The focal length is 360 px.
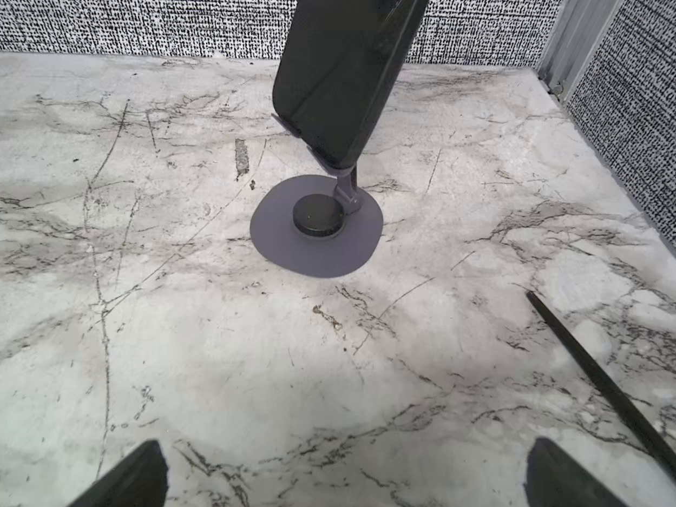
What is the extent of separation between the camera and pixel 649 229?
0.248m

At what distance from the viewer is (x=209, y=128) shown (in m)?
0.291

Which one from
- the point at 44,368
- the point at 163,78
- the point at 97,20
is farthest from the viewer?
the point at 97,20

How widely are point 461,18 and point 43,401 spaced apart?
0.459 meters

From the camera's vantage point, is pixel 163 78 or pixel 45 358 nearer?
pixel 45 358

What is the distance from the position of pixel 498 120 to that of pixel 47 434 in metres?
0.362

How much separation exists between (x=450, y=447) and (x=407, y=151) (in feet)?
0.664

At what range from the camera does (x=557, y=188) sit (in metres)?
0.270

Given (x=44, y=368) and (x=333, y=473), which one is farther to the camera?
(x=44, y=368)

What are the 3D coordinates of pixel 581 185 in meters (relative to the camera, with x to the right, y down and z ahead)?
(0.185, -0.049, 0.273)

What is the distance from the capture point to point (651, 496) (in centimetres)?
15.2

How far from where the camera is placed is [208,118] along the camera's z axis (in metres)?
0.299

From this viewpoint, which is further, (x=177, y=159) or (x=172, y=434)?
(x=177, y=159)

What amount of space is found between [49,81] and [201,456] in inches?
13.23

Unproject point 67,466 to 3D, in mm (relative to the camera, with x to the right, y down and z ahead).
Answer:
(-108, 80, 147)

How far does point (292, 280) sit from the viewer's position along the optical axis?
208 millimetres

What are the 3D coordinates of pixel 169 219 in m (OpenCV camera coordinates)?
(-0.106, -0.020, 0.231)

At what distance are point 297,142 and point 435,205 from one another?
0.117 metres

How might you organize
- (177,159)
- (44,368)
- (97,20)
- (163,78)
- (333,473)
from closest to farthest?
(333,473) < (44,368) < (177,159) < (163,78) < (97,20)

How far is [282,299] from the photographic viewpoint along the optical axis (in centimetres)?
20.0

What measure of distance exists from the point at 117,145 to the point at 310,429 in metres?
0.240

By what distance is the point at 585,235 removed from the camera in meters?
0.242

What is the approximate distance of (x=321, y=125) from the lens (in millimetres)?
180
